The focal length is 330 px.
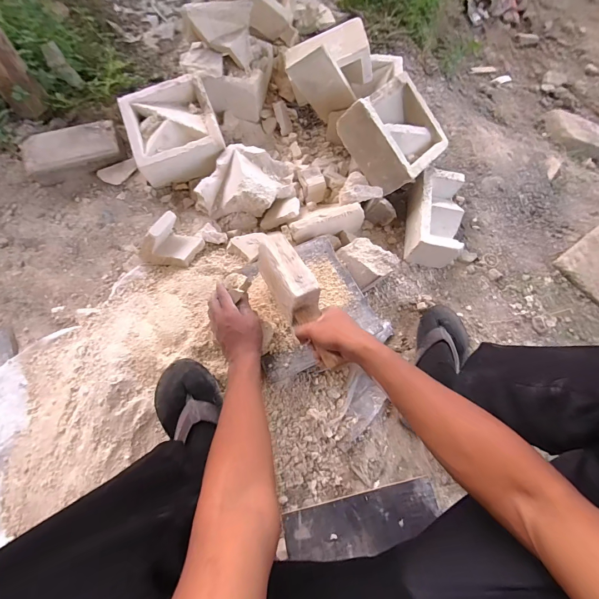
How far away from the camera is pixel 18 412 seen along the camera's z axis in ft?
2.027

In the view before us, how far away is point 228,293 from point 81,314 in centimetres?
35.8

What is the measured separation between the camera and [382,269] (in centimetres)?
68.2

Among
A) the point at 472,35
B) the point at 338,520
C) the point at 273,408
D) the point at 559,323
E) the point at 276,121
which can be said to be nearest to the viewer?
the point at 338,520

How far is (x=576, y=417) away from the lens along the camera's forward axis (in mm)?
363

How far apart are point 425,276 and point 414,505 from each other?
0.481m

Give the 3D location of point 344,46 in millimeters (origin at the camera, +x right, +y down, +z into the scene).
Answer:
(108, -600, 772)

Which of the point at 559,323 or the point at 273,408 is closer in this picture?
the point at 273,408

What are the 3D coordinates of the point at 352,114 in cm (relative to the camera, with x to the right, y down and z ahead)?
(11.3, -39.4, 69.0)

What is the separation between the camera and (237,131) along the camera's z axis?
89.1cm

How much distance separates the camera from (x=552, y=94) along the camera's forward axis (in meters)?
1.304

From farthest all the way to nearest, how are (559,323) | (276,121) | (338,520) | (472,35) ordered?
1. (472,35)
2. (276,121)
3. (559,323)
4. (338,520)

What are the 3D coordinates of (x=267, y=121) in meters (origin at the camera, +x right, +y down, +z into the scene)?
(-0.087, -0.484, 0.887)

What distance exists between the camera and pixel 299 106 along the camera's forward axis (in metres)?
0.904

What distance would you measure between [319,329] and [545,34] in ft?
6.135

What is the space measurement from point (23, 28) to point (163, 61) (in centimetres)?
32.5

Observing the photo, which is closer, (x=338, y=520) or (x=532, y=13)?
(x=338, y=520)

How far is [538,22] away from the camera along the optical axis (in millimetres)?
1445

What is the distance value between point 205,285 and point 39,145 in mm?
554

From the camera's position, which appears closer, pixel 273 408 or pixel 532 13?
pixel 273 408

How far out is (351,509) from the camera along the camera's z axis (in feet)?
1.667

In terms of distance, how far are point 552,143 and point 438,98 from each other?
50.6 centimetres

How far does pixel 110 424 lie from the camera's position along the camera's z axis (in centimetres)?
55.7
